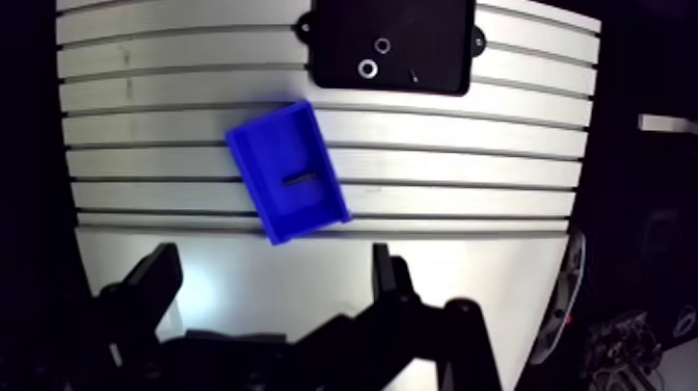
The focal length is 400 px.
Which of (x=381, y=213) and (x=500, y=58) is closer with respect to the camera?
(x=500, y=58)

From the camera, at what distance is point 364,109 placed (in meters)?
0.504

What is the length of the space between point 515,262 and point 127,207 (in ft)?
1.988

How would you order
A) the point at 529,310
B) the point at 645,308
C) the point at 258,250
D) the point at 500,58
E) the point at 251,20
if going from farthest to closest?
the point at 645,308, the point at 529,310, the point at 258,250, the point at 500,58, the point at 251,20

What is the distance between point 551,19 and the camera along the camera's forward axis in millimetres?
461

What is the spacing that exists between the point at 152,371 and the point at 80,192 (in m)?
0.562

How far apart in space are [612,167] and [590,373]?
1.269m

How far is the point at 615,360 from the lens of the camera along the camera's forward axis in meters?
1.881

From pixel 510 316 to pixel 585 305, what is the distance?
167.1 centimetres

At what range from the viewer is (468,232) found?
0.579 meters

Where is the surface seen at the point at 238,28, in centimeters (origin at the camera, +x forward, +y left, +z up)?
(45.3, 13.4, 22.3)

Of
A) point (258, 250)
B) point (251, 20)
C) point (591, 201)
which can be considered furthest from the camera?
point (591, 201)

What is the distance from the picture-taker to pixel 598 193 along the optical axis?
5.373 feet

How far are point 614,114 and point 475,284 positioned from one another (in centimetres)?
147.1

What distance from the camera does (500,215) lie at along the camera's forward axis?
571 mm

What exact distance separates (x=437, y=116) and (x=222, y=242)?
1.129 ft

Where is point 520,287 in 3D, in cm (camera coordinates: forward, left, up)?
(61.6, -29.7, -13.7)

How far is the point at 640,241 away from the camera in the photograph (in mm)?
1779

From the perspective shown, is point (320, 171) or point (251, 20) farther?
point (320, 171)

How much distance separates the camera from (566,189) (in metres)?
0.566

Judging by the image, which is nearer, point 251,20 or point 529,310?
point 251,20

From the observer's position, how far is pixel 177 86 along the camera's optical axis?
1.537 ft

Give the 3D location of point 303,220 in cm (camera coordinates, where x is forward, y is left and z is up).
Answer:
(52.8, 5.4, -1.9)
